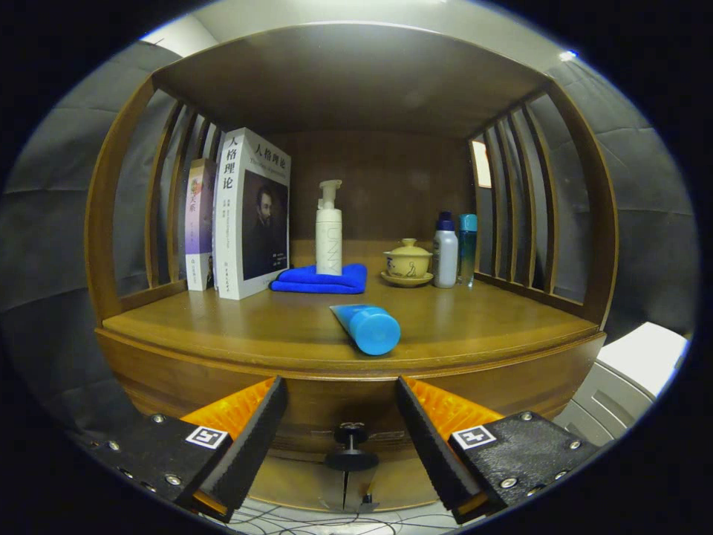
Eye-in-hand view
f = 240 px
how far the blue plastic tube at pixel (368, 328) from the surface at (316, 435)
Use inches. About 4.2 inches, straight-line.
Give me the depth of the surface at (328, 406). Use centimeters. About 13.7 centimeters.
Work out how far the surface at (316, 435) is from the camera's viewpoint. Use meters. It's about 0.140 meters away.
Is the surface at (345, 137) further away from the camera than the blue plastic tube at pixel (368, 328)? yep
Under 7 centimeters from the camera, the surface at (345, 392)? nope
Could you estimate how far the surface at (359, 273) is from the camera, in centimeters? Maybe 40.7 centimeters.
